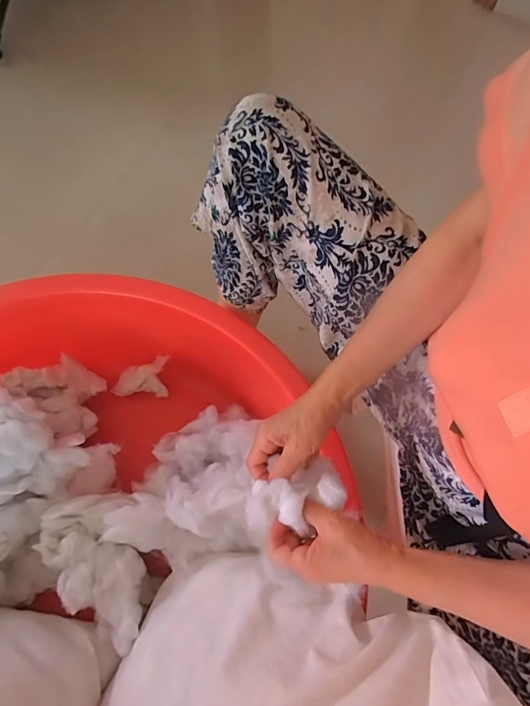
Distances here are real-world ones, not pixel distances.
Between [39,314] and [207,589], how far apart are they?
1.467ft

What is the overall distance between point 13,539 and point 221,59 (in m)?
1.319

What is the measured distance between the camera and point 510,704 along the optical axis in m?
0.304

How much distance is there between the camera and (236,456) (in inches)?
22.61

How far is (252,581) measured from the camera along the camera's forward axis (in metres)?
0.468

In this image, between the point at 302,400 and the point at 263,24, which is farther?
the point at 263,24

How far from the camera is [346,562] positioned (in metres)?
0.340

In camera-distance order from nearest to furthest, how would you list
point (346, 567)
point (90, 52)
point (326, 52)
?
1. point (346, 567)
2. point (90, 52)
3. point (326, 52)

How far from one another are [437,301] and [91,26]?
1.039 m

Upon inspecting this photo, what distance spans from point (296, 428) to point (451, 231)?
0.226 meters

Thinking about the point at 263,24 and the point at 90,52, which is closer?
the point at 90,52

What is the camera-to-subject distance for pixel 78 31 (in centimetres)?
93.6

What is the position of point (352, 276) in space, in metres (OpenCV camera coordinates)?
(0.094, -0.080, 0.437)

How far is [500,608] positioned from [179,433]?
1.573ft

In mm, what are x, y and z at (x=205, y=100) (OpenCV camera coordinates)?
(-186, -792, 1335)

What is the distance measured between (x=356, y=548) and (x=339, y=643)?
0.107 meters

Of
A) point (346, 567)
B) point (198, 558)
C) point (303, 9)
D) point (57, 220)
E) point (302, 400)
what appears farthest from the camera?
point (57, 220)

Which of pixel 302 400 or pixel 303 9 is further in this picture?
pixel 303 9

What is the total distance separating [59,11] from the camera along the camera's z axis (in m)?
0.871

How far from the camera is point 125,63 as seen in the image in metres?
1.095

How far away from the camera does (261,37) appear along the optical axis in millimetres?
1227

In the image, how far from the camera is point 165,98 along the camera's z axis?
1271 millimetres

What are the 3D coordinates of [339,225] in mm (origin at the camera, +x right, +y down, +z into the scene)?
(78, -130, 428)
